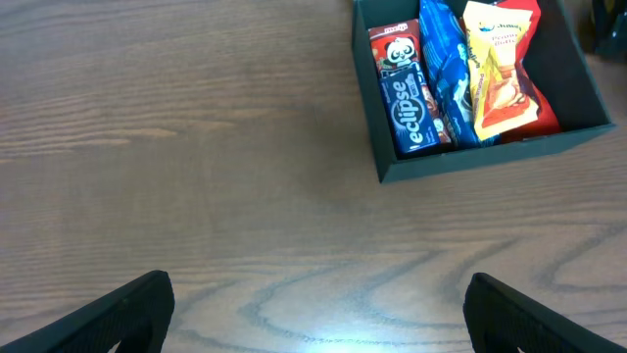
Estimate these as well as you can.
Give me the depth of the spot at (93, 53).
That's 0.430 m.
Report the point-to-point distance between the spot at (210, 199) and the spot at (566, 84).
~0.396 m
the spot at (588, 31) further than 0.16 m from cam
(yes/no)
yes
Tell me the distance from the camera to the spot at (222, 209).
I'd estimate 0.364 m.
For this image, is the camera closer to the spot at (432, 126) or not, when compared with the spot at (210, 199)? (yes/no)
yes
